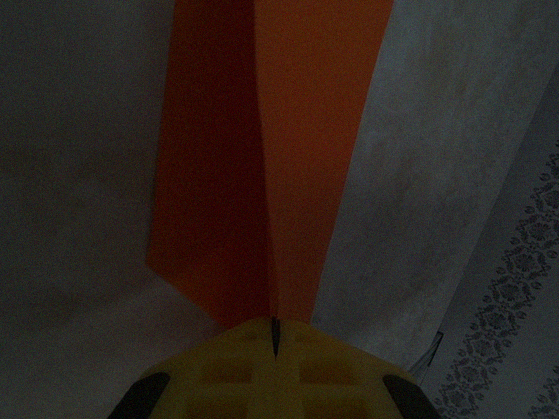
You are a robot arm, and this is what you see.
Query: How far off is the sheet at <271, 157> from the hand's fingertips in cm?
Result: 5.4 cm
